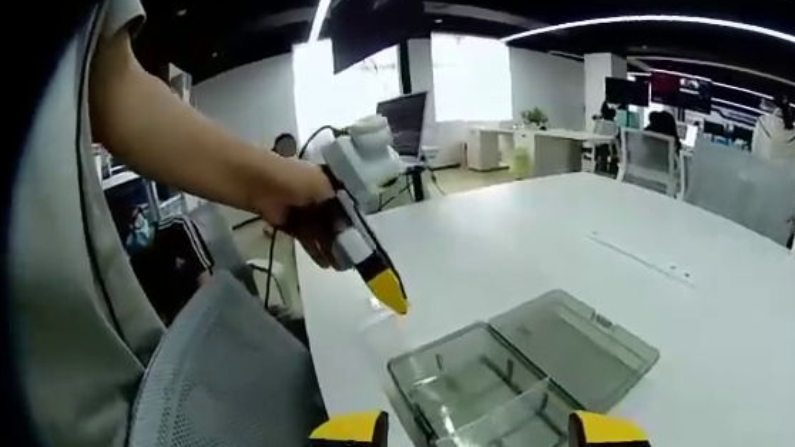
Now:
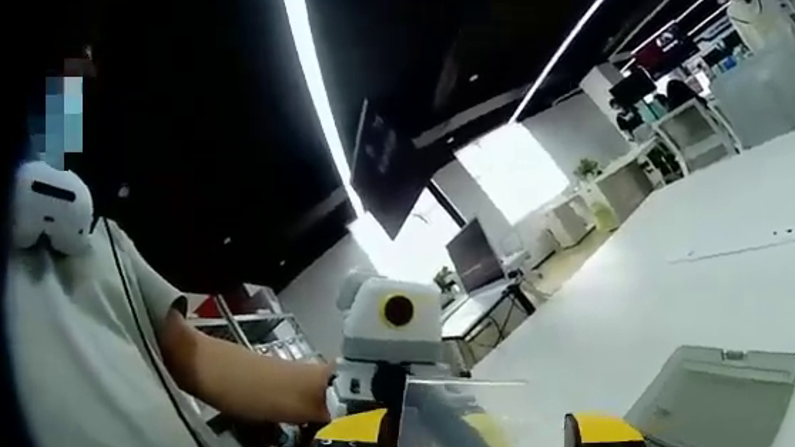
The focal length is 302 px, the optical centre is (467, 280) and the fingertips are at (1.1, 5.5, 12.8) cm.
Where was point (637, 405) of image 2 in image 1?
[505, 315]
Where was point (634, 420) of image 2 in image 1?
[499, 326]
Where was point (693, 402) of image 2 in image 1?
[553, 337]
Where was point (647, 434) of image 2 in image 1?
[511, 343]
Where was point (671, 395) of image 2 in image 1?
[536, 321]
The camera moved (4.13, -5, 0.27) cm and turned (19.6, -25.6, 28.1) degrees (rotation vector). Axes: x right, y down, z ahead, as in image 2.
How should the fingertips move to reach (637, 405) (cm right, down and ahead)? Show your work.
Same point in image 1: (505, 315)
Lens distortion: too large to triangulate
Depth ~ 26.1 cm
Right of the camera ~ 17.9 cm
Down from the camera ~ 13.1 cm
Offset = (right, down, depth) - fingertips = (17.9, 13.1, 26.1) - (1.1, 5.5, 12.8) = (16.8, 7.6, 13.3) cm
Between the fingers? no
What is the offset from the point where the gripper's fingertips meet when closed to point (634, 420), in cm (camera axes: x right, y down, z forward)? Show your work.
Same point in image 1: (499, 326)
Lens distortion: too large to triangulate
Depth ~ 25.0 cm
Right of the camera ~ 17.1 cm
Down from the camera ~ 14.4 cm
Offset = (right, down, depth) - fingertips = (17.1, 14.4, 25.0) - (1.1, 5.5, 12.8) = (16.0, 8.9, 12.2) cm
Between the fingers? no
